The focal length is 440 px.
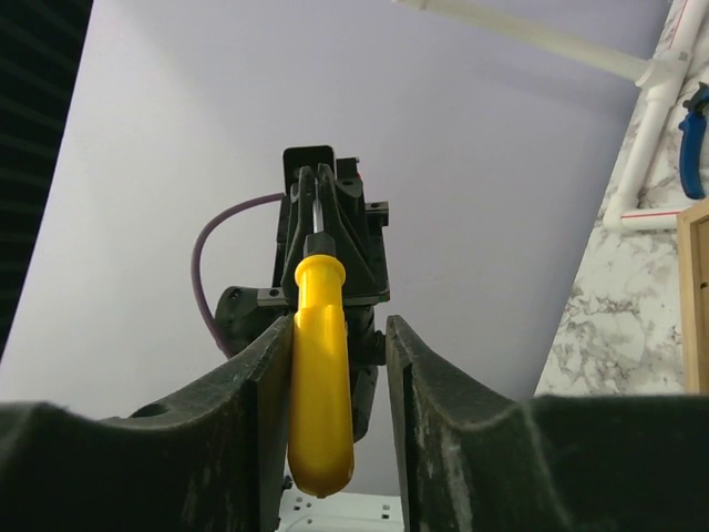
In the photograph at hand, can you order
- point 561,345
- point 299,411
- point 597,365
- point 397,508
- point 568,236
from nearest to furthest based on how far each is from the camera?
1. point 299,411
2. point 397,508
3. point 597,365
4. point 561,345
5. point 568,236

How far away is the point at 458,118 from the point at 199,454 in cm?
74.6

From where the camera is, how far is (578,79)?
0.708 m

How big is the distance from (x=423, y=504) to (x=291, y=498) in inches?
19.62

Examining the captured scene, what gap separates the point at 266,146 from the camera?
74.4 cm

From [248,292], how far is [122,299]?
1.740ft

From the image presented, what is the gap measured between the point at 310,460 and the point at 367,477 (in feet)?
2.443

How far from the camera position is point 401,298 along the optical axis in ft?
2.453

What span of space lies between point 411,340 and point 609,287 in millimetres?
557

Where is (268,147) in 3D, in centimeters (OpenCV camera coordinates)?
(-15.4, -20.8, 74.4)

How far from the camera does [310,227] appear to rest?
0.209 meters

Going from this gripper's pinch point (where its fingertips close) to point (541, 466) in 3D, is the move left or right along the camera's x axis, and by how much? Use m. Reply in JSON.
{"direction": "right", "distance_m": 0.020}

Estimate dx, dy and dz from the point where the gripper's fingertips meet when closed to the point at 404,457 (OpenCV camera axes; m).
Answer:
(0.016, 0.020, -0.057)

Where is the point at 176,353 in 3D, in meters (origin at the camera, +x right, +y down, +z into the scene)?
(-0.324, 0.150, 0.772)

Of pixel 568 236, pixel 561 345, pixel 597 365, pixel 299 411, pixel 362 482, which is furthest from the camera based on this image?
pixel 362 482

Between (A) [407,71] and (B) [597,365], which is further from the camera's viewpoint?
(A) [407,71]

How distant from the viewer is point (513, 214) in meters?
0.727

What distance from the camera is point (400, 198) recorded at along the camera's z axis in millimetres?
737

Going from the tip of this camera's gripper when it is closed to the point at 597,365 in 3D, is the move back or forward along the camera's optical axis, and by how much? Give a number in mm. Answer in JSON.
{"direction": "forward", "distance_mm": 398}

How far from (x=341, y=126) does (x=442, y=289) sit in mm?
326

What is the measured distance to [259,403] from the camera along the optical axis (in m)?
0.088

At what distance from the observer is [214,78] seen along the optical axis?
2.431 feet

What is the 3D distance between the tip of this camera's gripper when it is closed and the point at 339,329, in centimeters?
1.5

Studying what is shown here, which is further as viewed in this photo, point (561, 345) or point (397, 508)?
point (561, 345)

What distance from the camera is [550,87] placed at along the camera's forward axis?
0.712m

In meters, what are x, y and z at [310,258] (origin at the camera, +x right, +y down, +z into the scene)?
(-0.017, -0.004, 0.157)

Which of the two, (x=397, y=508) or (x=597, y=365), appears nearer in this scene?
(x=397, y=508)
